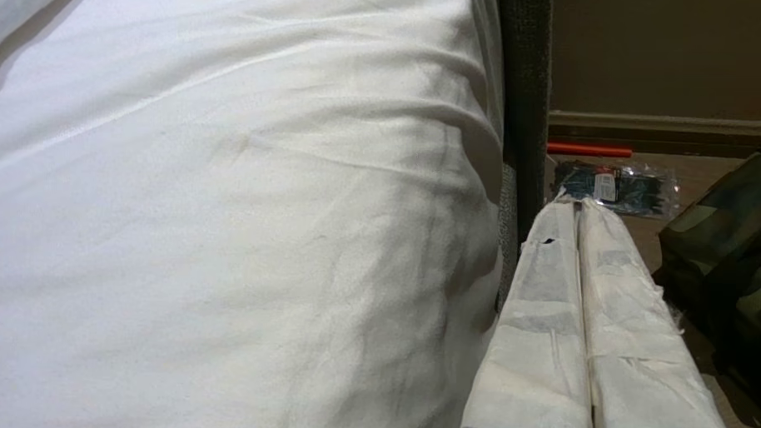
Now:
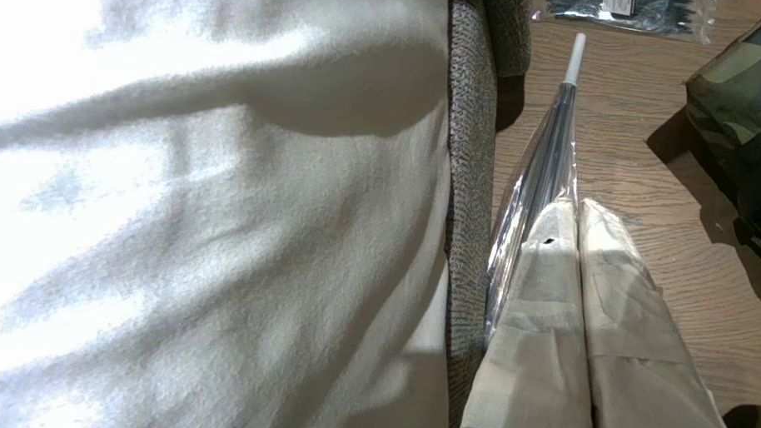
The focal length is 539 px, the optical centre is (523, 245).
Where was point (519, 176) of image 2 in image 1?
hidden
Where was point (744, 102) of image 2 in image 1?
[702, 244]
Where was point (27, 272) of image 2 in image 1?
[407, 155]
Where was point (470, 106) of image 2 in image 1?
[509, 226]
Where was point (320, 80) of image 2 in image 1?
[473, 141]
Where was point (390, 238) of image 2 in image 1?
[486, 240]
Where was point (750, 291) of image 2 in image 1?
[734, 416]
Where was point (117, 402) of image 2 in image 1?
[424, 208]
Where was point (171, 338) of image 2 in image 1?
[436, 198]
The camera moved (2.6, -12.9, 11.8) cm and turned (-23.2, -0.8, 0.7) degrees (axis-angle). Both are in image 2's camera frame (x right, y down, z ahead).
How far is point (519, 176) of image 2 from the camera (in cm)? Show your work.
In image 1: hidden, so can't triangulate
Depth by eye ≈ 63.2 cm
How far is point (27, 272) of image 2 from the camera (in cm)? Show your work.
In image 1: (407, 155)
Lens distortion: too large to triangulate
Depth by eye ≈ 7.9 cm
